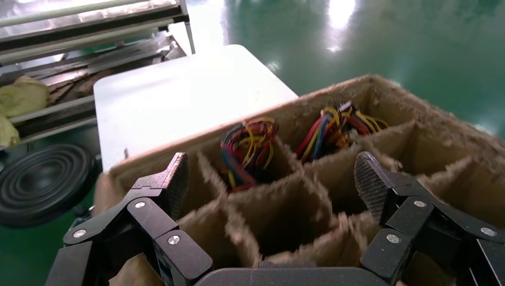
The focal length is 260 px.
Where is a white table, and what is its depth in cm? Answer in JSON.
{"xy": [178, 89], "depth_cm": 87.5}
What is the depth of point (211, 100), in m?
0.824
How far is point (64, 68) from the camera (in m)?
1.579
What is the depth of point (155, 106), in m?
0.812
